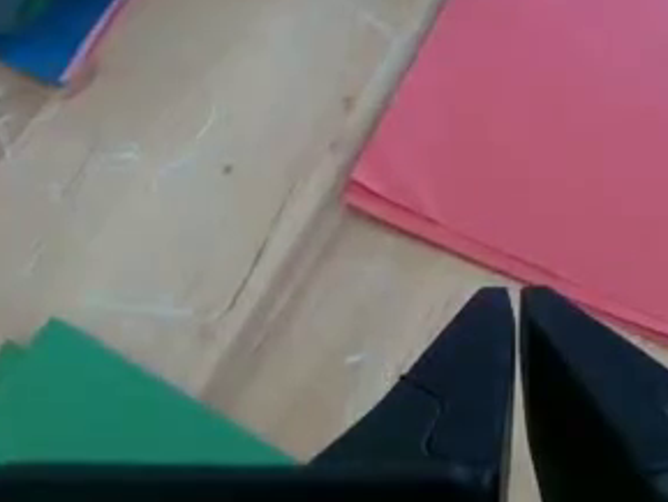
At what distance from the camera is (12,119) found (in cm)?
24.4

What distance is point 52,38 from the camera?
251 mm

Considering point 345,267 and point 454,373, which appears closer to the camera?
point 454,373

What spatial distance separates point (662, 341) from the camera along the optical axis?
0.192 meters

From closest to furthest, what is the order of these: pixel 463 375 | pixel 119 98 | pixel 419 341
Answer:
pixel 463 375 → pixel 419 341 → pixel 119 98

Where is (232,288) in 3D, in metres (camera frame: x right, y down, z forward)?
(-0.027, 0.010, 0.215)

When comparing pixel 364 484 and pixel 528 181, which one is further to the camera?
pixel 528 181

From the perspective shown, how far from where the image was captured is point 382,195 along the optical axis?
0.216m

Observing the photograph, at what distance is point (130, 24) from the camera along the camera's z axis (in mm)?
250

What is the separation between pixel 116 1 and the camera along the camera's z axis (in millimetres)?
253

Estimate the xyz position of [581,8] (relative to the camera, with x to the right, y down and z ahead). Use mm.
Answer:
(79, -78, 227)

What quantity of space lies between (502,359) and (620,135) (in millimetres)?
155

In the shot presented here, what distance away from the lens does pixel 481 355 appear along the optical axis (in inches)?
3.15

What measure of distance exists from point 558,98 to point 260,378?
11.8cm

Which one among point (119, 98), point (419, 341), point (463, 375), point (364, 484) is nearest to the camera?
point (364, 484)

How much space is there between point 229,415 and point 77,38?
0.134 meters

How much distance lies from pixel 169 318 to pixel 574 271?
11.2cm

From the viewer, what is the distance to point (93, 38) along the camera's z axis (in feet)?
0.817

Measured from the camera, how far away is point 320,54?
0.236m

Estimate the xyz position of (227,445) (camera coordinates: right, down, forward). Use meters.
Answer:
(-0.026, 0.049, 0.201)

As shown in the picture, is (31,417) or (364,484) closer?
(364,484)

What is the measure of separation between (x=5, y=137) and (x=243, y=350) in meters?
0.104

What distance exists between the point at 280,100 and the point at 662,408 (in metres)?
0.183
